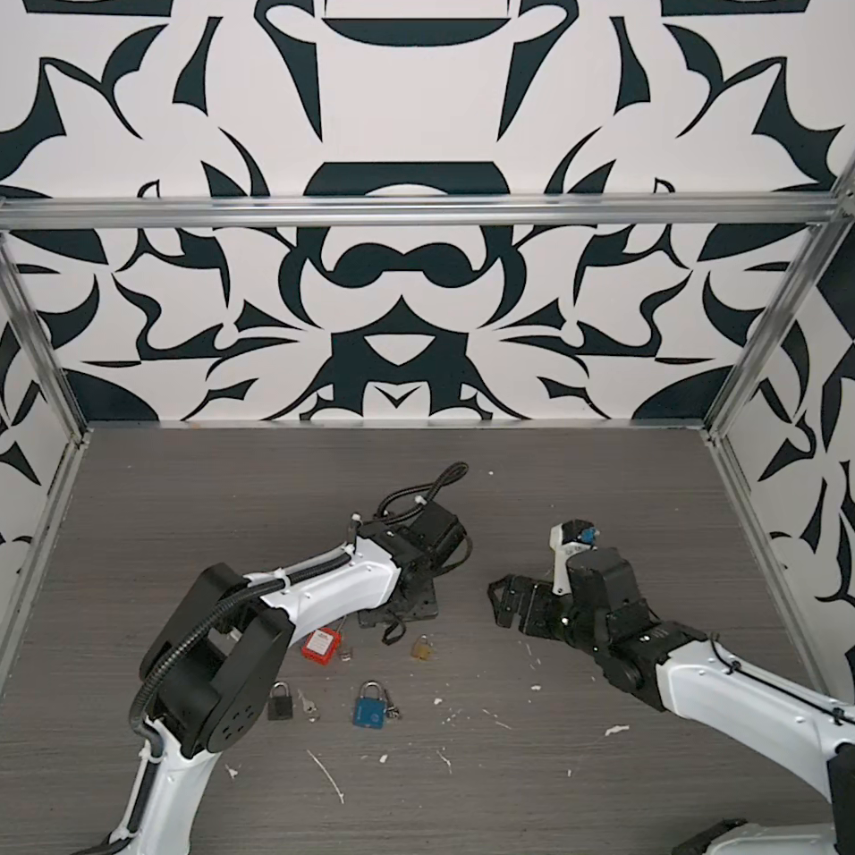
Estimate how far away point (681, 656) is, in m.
0.621
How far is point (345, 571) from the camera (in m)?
0.636
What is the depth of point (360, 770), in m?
0.858
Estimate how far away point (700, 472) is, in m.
1.221
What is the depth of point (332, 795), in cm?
83.7
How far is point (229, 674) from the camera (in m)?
0.526
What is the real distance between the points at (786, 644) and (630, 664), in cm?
47.9
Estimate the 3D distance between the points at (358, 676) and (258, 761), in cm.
17.1
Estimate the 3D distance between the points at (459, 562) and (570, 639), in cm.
15.5
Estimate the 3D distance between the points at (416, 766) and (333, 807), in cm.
11.5
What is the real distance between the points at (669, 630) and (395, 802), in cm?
39.5
